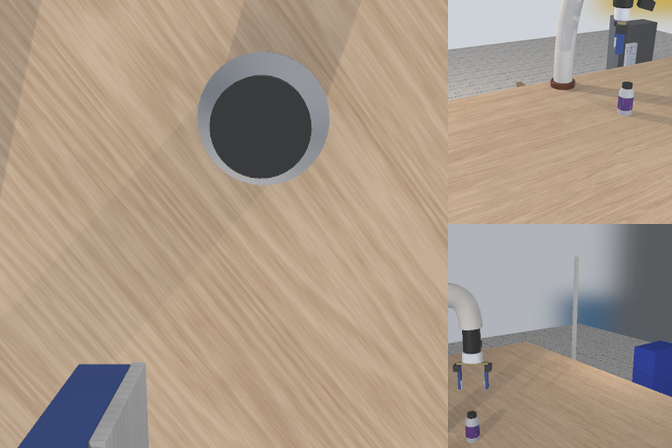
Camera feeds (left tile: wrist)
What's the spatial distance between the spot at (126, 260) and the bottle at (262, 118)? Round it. 0.13 meters
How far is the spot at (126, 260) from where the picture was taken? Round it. 0.32 meters
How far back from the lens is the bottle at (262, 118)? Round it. 0.21 meters
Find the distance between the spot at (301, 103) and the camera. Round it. 0.20 meters
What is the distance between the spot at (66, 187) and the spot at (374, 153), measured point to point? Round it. 0.13 meters
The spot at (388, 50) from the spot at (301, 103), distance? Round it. 0.10 meters
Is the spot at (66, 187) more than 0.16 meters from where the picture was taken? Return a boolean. true
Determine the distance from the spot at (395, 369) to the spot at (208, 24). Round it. 0.17 meters
